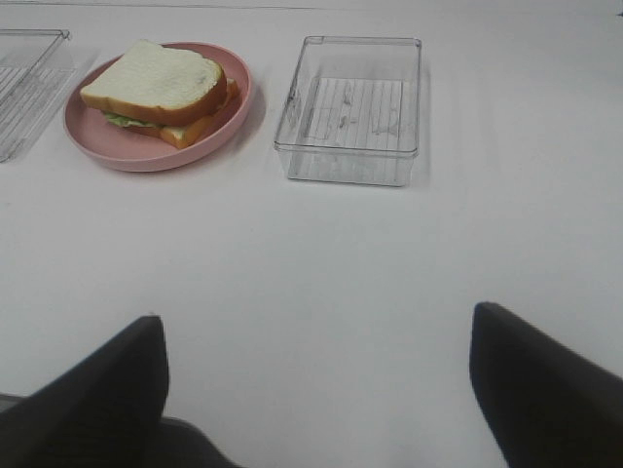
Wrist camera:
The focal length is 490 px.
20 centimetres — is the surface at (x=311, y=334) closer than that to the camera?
No.
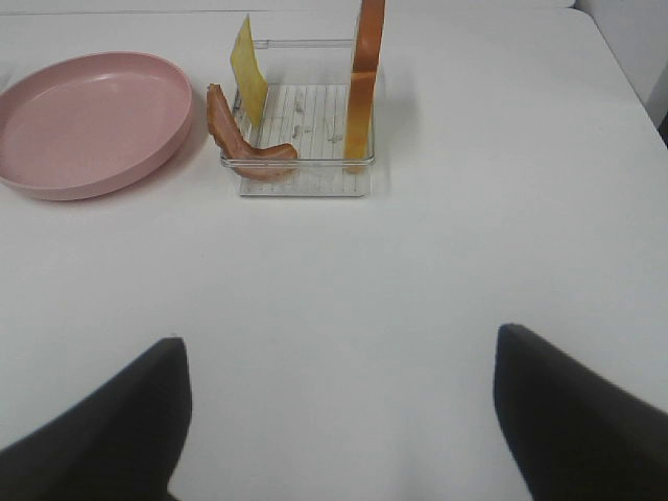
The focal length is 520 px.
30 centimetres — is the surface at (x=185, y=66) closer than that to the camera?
No.
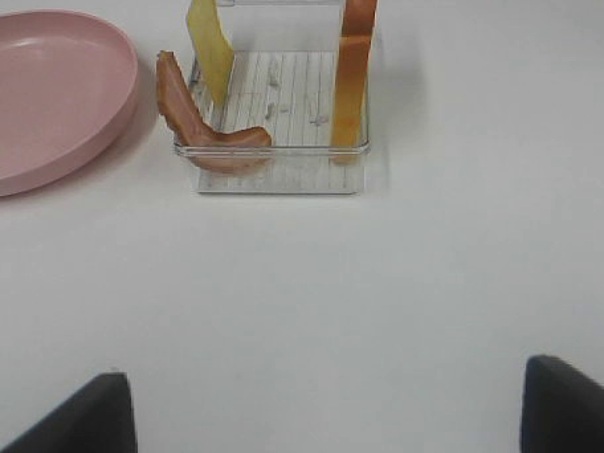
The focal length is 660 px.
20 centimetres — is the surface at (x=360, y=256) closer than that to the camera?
No.
